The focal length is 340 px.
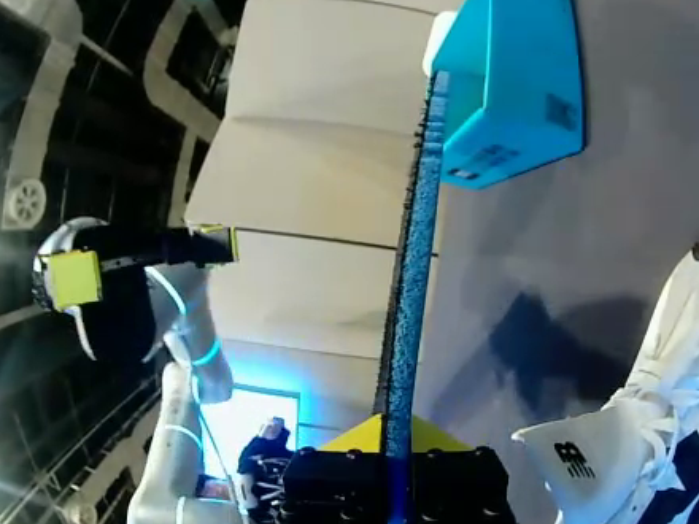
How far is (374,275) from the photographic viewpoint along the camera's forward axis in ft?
5.670

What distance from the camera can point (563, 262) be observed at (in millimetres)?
349

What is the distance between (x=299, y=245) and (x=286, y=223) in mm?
130

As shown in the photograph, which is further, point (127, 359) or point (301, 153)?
point (301, 153)

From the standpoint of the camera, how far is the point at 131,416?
4.355 m

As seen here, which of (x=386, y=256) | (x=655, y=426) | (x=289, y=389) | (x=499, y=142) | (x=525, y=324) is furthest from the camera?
(x=289, y=389)

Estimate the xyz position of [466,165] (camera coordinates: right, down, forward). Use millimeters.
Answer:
(191, -165, 522)

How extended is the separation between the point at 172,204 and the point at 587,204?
20.835ft

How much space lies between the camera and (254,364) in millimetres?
1999

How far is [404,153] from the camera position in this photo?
1816 mm

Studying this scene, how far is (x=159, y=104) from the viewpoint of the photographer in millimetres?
4344

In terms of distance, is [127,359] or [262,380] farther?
[262,380]

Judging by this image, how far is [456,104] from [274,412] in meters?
1.889

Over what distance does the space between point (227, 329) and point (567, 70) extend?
82.21 inches

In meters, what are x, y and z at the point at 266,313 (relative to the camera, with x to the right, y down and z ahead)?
(-0.492, 0.292, 1.901)

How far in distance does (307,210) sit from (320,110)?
0.636 metres

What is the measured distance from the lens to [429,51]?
1.566 m

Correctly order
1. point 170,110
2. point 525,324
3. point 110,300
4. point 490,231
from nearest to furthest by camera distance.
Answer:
point 110,300
point 525,324
point 490,231
point 170,110

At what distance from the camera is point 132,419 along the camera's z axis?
437.9 cm

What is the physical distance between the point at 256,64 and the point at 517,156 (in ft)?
5.927

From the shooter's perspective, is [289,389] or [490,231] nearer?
[490,231]

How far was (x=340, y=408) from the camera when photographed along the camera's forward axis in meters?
1.954

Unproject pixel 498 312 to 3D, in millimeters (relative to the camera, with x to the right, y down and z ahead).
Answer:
(244, 81, 509)
